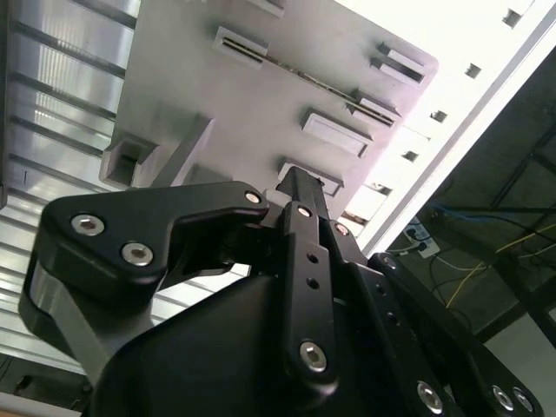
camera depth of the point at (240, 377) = 6.3 centimeters.
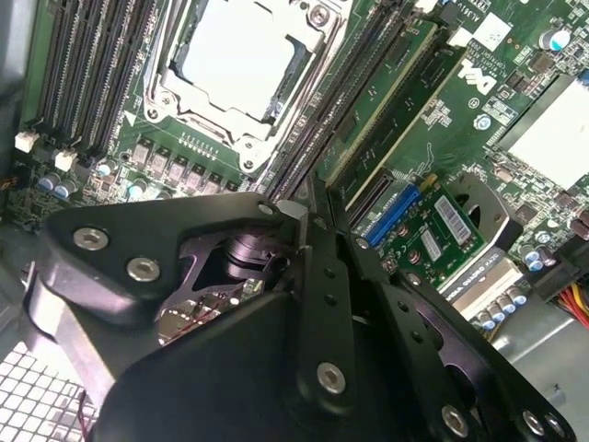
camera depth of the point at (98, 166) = 20.2 centimeters.
